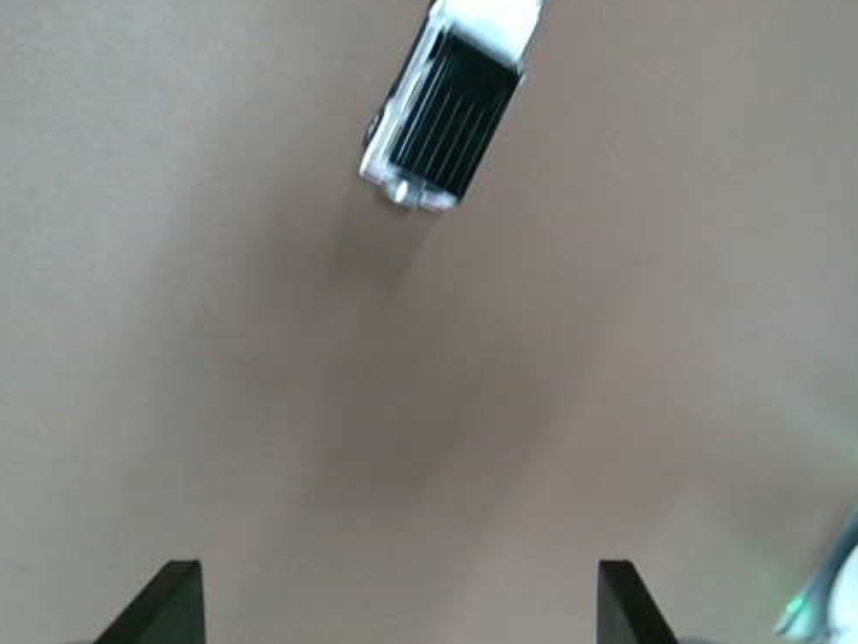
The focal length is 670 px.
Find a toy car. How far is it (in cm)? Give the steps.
Location: (429, 135)
Endpoints: (407, 60), (506, 107)
Span in pixels = sqrt((506 - 407)**2 + (107 - 60)**2) = 110 px
Actual span ~ 5.6 cm
Distance from the camera = focal length * actual span / span in pixels = 670 * 5.6 / 110 = 34.1 cm
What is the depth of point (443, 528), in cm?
43.6
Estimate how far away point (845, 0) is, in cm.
43.3
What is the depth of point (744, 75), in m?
0.42
